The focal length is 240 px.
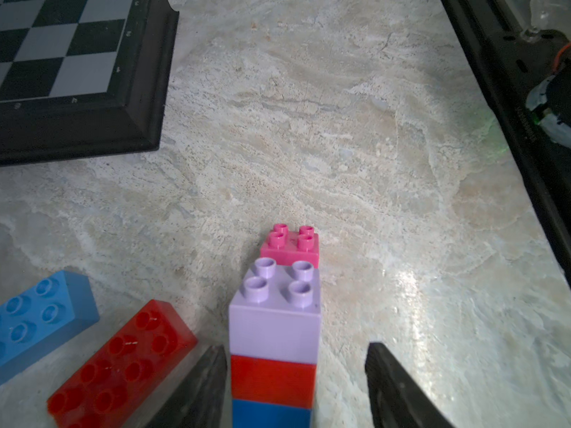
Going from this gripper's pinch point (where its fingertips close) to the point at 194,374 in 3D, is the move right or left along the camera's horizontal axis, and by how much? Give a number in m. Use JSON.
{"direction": "left", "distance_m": 0.033}

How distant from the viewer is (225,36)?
255 millimetres

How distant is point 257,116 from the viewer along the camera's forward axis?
8.26 inches

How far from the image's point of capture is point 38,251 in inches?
6.85

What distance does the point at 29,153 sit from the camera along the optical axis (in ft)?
0.65

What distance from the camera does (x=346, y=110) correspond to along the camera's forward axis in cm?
20.7

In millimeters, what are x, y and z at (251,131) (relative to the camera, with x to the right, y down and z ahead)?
(-28, -65, 204)

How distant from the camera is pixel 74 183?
194 mm

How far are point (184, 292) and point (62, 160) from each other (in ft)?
0.51

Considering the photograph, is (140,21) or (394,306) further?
(140,21)

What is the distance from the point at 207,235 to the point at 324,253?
0.08 meters

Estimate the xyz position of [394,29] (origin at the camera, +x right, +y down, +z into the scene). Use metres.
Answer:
(0.113, -0.177, 0.244)

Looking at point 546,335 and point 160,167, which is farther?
point 160,167

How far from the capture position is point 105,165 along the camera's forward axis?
200mm

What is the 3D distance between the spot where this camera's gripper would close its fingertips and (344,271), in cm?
7.1

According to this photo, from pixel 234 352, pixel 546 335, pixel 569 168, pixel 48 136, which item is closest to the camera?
pixel 234 352

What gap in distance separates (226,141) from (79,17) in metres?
0.16

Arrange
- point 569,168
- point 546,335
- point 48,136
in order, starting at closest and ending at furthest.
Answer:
point 546,335 < point 569,168 < point 48,136

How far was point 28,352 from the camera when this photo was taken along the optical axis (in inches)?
5.28

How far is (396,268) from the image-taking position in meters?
0.15

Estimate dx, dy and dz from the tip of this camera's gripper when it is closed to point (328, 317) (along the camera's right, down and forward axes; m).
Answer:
(0.023, 0.007, 0.049)

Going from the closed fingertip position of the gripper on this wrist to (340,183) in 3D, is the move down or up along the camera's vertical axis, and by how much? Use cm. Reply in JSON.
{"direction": "up", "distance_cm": 7.3}

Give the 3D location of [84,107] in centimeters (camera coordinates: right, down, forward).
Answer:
(-13.7, -6.8, 17.1)

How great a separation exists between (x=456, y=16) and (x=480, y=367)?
302 mm

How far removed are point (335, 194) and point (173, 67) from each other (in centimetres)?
20.0

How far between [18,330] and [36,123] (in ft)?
0.43

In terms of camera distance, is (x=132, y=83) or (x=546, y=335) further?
(x=132, y=83)
